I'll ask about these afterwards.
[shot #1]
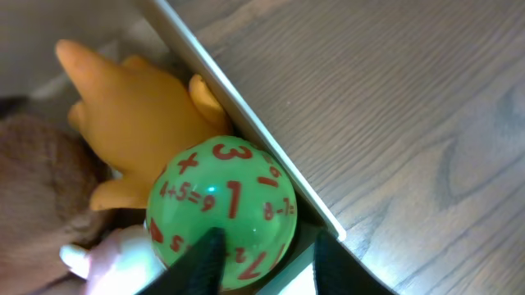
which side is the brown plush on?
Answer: Left.
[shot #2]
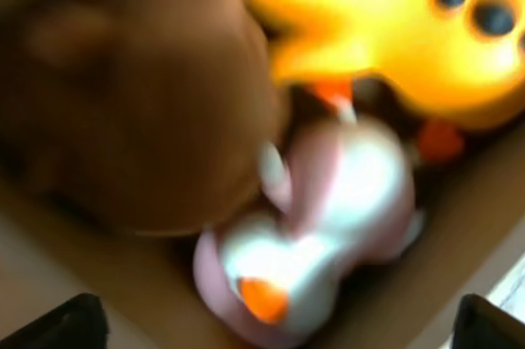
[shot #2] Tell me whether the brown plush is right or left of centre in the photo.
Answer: Left.
